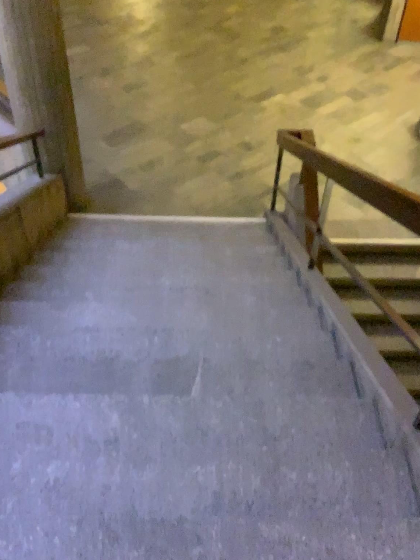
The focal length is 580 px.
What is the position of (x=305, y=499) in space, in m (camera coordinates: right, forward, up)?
(0.29, 1.74, -0.67)

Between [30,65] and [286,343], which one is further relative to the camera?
[30,65]

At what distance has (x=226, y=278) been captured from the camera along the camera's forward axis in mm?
3658

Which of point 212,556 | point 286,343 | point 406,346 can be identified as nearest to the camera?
point 212,556

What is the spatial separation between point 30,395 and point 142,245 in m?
2.11

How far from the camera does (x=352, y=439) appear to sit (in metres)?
2.07

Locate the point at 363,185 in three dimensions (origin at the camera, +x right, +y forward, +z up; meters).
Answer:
(0.66, 2.51, 0.41)

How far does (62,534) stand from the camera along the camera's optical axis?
1.61 meters

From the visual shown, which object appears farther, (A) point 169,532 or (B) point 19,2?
(B) point 19,2

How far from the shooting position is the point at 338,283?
325cm

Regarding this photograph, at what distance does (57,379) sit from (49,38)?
328 cm

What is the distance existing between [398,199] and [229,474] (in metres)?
1.19

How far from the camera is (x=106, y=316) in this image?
10.0 feet

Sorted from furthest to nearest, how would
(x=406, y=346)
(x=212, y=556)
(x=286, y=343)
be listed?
(x=286, y=343)
(x=406, y=346)
(x=212, y=556)

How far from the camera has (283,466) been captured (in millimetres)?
1935

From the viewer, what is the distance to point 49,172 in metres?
4.91

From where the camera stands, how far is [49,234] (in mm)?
4560

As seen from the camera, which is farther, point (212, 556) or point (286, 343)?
point (286, 343)

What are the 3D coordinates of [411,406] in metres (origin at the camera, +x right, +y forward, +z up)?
(0.73, 2.09, -0.46)

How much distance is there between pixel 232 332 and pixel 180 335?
27 cm

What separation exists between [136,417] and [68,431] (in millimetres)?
264

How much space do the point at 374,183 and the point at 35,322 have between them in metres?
1.78

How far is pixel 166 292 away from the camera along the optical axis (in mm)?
3418
